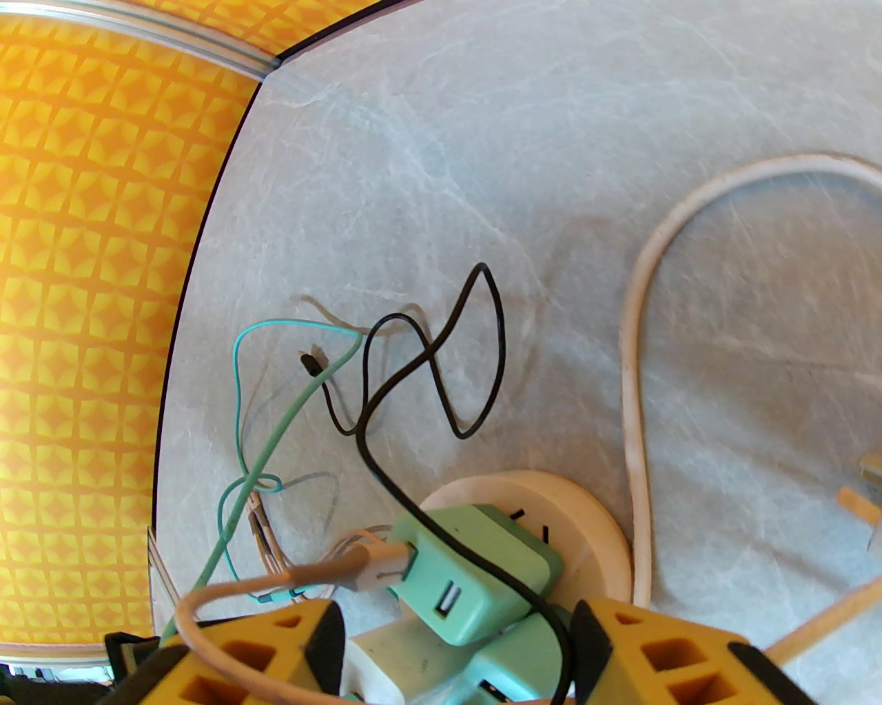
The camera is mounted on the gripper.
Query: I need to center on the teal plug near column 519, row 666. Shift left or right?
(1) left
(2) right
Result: 2
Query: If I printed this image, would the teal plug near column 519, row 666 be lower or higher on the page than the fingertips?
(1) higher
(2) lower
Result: 2
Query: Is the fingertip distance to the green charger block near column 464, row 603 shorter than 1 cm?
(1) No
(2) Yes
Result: 1
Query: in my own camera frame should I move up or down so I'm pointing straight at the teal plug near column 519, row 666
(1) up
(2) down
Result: 2
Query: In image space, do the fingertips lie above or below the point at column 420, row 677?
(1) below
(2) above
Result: 2
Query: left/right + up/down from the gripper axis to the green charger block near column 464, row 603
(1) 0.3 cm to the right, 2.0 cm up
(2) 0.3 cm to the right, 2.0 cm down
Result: 2
